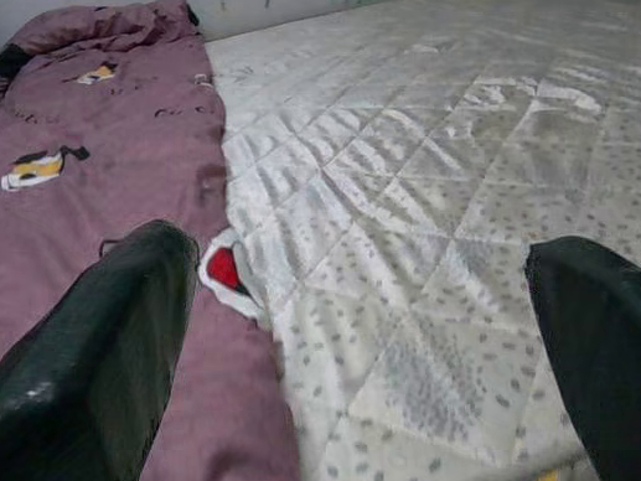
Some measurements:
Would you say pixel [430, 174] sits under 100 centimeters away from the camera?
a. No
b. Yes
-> b
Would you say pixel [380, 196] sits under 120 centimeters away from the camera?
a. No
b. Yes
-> b
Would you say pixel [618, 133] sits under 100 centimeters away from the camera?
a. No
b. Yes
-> b
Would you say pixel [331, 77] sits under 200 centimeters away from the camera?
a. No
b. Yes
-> b
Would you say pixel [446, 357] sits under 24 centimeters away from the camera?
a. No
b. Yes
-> a
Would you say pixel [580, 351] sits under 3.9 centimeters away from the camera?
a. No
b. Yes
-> a
